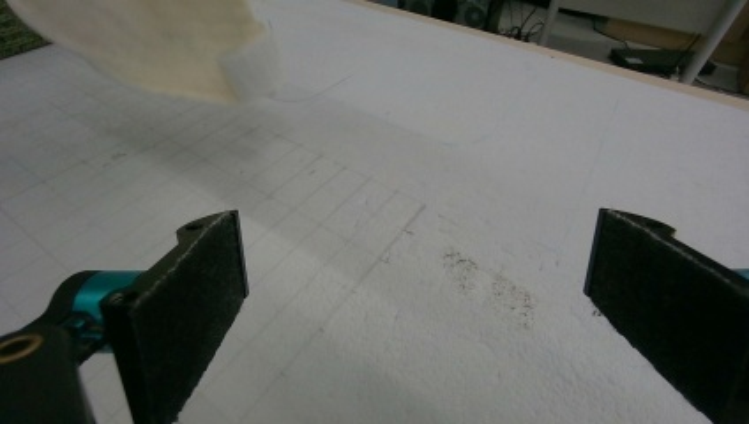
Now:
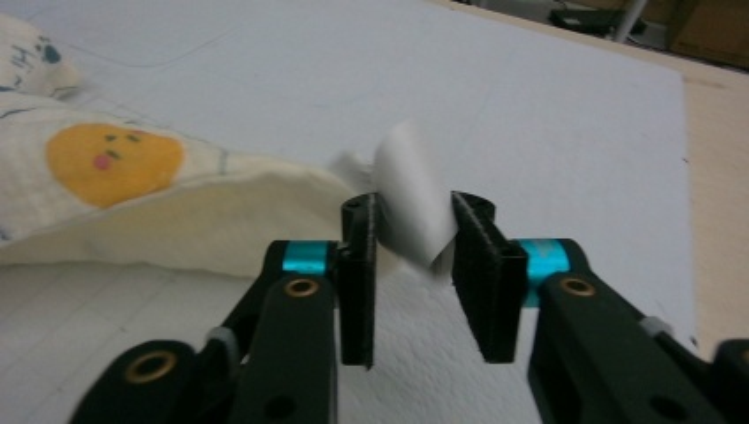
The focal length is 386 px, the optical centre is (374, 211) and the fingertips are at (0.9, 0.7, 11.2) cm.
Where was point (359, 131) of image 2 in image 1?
[491, 169]
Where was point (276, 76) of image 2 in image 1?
[405, 115]
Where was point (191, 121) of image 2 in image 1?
[340, 151]
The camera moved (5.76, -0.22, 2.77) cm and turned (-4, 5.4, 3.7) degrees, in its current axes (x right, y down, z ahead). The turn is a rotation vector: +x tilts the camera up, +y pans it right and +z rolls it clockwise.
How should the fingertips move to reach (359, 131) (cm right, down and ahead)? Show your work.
Match in image 1: (491, 169)
Lens distortion: small
Corrected for the turn = (491, 169) rotated by (4, -5.4, -3.7) degrees = (450, 137)
Shift in x = 450 − 359 = 91 px
Pixels from centre = 450 − 374 = 76 px
Depth = (focal length × move right − pixels from centre × move ahead) ÷ shift = (386 × 5.76 − 76 × 2.77) ÷ 91 = (2223.36 − 210.52) ÷ 91 = 2012.84 ÷ 91 = 22.1 cm
Right of the camera = (x − centre x) × depth ÷ focal length = (359 − 374) × 22.1 ÷ 386 = -0.9 cm
Down from the camera = (y − centre y) × depth ÷ focal length = (131 − 211) × 22.1 ÷ 386 = -4.6 cm
Offset = (right, down, depth) − fingertips = (-0.9, -4.6, 22.1) − (0.9, 0.7, 11.2) = (-1.8, -5.3, 10.9) cm
Would closing now pinch that exact spot? no
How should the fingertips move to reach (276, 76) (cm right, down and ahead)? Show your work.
Match in image 1: (405, 115)
Lens distortion: small
Corrected for the turn = (405, 115) rotated by (4, -5.4, -3.7) degrees = (362, 85)
Shift in x = 362 − 276 = 86 px
Pixels from centre = 362 − 374 = -12 px
Depth = (focal length × move right − pixels from centre × move ahead) ÷ shift = (386 × 5.76 − (-12) × 2.77) ÷ 86 = (2223.36 − (-33.24)) ÷ 86 = 2256.6 ÷ 86 = 26.2 cm
Right of the camera = (x − centre x) × depth ÷ focal length = (276 − 374) × 26.2 ÷ 386 = -6.7 cm
Down from the camera = (y − centre y) × depth ÷ focal length = (76 − 211) × 26.2 ÷ 386 = -9.2 cm
Offset = (right, down, depth) − fingertips = (-6.7, -9.2, 26.2) − (0.9, 0.7, 11.2) = (-7.6, -9.9, 15.0) cm
Would closing now pinch that exact spot? no
